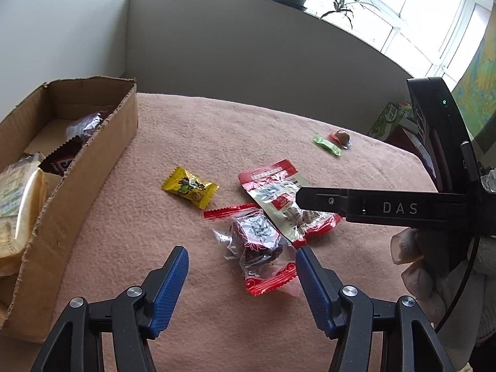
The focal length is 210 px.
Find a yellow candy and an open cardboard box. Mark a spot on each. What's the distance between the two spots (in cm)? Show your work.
Yellow candy: pixel (191, 188), depth ≈ 18.4 cm
Open cardboard box: pixel (85, 179), depth ≈ 12.8 cm
Gap in the image plane ≈ 7.4 cm
Depth gap = 18.4 - 12.8 = 5.6 cm
Total distance = √(gap in the image plane² + depth gap²) = √(7.4² + 5.6²) = 9.3 cm
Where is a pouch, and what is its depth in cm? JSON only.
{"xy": [280, 200], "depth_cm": 19.7}
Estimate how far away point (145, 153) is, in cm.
20.5
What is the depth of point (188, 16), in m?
0.45
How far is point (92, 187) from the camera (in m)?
0.14
